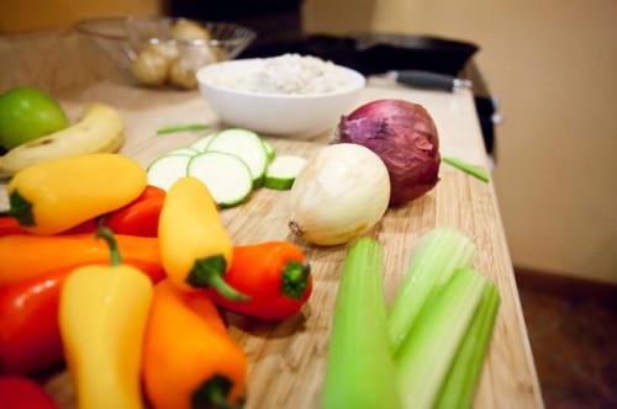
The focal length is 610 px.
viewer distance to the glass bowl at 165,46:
80.5 cm
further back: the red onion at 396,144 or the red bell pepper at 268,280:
the red onion
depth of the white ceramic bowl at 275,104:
62.8 cm
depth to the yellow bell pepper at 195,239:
36.1 cm
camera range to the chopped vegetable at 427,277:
41.1 cm
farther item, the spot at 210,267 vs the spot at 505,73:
the spot at 505,73
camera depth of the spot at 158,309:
35.7 cm
